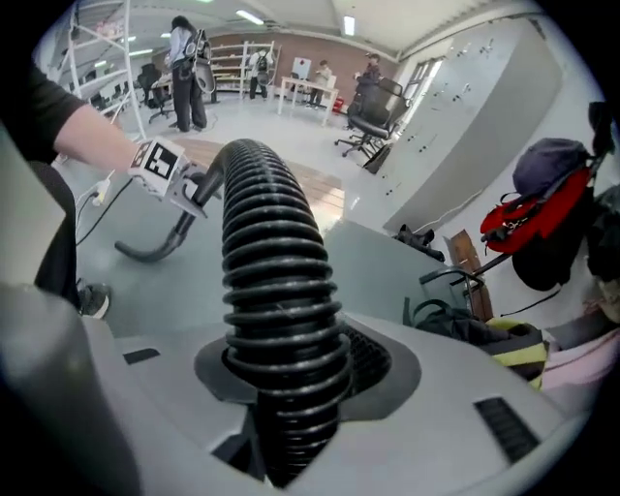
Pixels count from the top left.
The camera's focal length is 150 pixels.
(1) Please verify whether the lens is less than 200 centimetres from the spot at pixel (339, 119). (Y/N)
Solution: N.
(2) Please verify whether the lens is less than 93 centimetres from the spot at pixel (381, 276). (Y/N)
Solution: Y.
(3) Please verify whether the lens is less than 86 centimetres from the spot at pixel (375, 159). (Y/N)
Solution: N.
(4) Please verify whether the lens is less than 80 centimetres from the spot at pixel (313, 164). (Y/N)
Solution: N.
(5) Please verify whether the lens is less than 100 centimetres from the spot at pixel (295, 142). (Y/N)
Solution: N.
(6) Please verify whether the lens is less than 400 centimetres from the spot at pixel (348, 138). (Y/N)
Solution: Y.
